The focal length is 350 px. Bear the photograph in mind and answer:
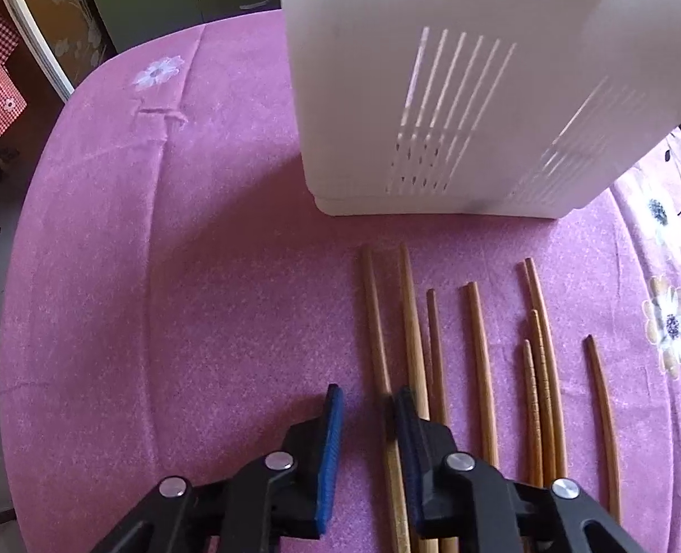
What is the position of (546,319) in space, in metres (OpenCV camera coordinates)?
(0.092, 0.017, 0.134)

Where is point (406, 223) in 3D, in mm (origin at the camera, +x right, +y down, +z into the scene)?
(29, -24, 151)

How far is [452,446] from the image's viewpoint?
3.22 inches

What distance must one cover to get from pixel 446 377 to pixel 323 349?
0.050 m

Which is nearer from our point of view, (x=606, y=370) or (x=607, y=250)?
(x=606, y=370)

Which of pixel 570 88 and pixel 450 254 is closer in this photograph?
pixel 570 88

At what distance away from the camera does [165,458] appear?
0.380 feet

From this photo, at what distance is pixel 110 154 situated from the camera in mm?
171

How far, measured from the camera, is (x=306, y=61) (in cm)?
7.4

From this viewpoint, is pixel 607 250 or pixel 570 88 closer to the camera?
pixel 570 88

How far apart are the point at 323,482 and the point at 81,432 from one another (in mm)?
131

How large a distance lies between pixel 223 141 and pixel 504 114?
0.140 m

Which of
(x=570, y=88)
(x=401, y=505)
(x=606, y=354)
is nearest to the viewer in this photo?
(x=570, y=88)

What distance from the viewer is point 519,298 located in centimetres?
14.0

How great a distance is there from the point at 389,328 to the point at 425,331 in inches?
0.57

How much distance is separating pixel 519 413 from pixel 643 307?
0.348 ft

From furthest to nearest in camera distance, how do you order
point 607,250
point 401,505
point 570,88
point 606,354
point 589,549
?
point 607,250 > point 606,354 > point 401,505 > point 570,88 > point 589,549

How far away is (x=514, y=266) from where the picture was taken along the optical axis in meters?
0.145

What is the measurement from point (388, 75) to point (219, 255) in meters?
0.104

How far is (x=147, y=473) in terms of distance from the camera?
4.45 inches

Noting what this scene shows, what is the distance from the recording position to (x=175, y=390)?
12.6 centimetres

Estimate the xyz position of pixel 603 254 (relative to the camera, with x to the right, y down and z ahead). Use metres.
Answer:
(0.144, -0.016, 0.150)

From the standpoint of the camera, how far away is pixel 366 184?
5.02 inches
